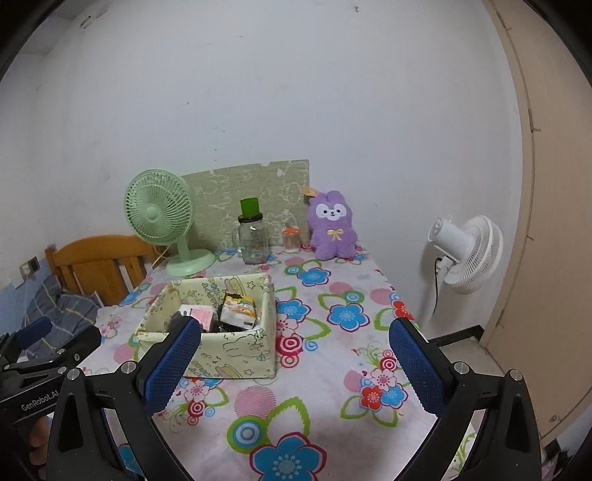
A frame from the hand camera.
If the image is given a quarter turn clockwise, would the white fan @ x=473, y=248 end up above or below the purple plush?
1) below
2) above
1
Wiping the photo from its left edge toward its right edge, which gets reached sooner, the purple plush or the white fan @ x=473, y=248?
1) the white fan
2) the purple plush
2
